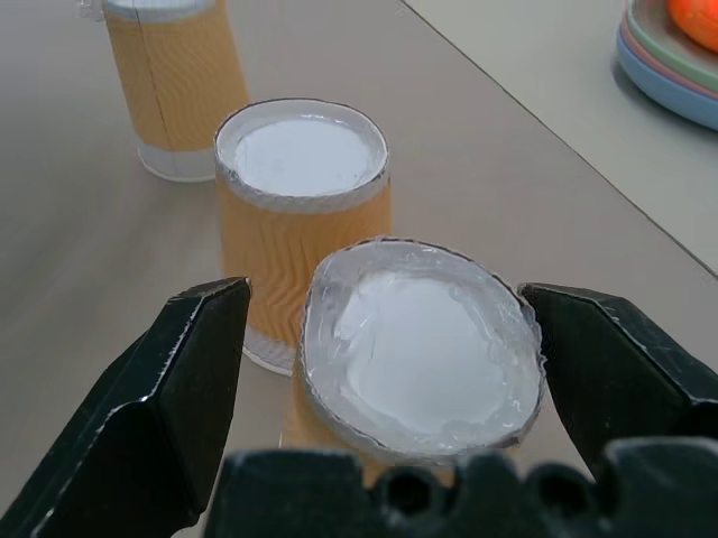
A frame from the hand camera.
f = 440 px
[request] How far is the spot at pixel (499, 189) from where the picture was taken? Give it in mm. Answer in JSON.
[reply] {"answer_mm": 259}
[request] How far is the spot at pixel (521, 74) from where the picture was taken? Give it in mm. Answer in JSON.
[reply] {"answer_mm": 362}
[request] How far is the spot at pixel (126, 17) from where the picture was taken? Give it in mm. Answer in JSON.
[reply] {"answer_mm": 196}
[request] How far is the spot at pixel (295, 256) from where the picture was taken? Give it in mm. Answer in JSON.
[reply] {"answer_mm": 143}
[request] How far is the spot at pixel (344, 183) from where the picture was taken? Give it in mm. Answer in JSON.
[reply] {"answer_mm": 139}
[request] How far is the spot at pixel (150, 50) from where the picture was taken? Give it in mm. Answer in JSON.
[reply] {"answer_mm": 203}
